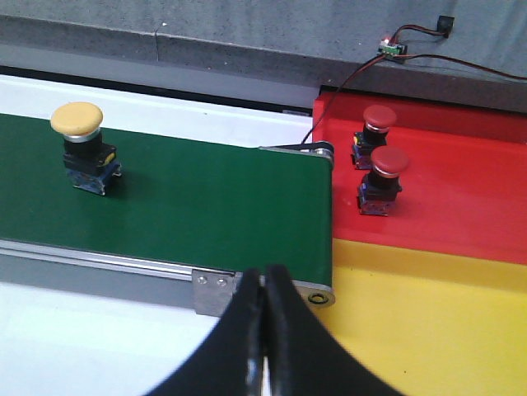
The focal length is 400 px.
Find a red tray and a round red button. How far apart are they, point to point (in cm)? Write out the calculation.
Red tray: pixel (462, 205), depth ≈ 47.7 cm
Round red button: pixel (380, 115), depth ≈ 46.1 cm
Difference in the image plane ≈ 14.3 cm
Depth difference = 47.7 − 46.1 = 1.6 cm
Straight-line distance = √(difference in the image plane² + depth difference²) = √(14.3² + 1.6²) = 14.4 cm
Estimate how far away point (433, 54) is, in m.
0.530
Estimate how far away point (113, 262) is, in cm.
32.5
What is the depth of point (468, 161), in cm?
53.2
